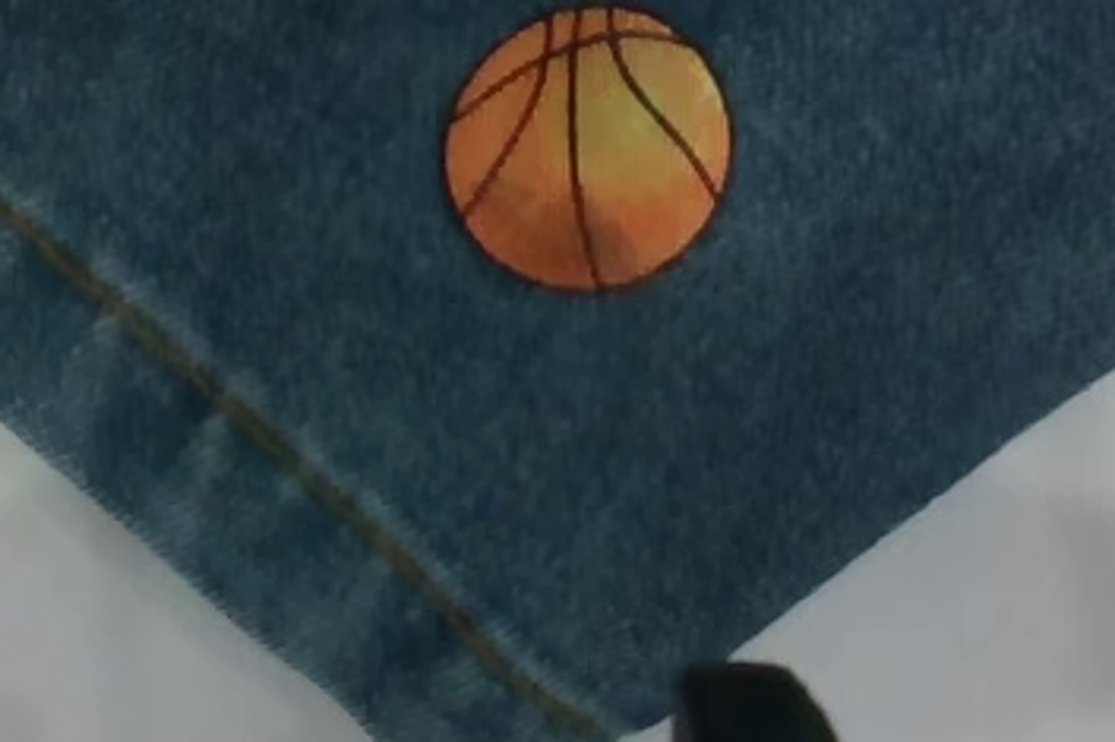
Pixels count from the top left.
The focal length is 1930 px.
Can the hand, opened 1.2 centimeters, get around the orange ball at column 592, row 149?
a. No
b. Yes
a. No

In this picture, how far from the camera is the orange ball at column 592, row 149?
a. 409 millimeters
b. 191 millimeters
b. 191 millimeters

